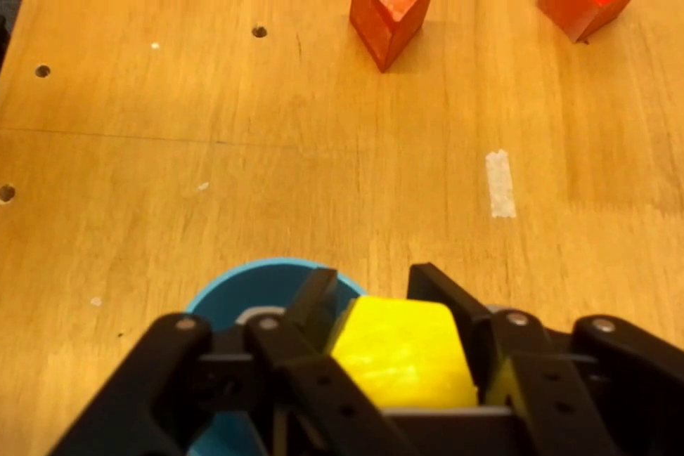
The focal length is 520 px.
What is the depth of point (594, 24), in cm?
30.8
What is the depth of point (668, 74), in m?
0.31
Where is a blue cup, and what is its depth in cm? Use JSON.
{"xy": [263, 283], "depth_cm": 18.9}
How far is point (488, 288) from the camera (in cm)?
26.6
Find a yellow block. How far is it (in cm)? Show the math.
Pixel: (398, 352)
Opposite edges: (332, 351), (463, 353)
Size in the image = √((463 − 332)² + (353 − 351)²) = 131 px
Physical size ≈ 3.3 cm
Distance from the camera = focal length × physical size ÷ size in the image = 520 × 3.3 ÷ 131 = 13.1 cm
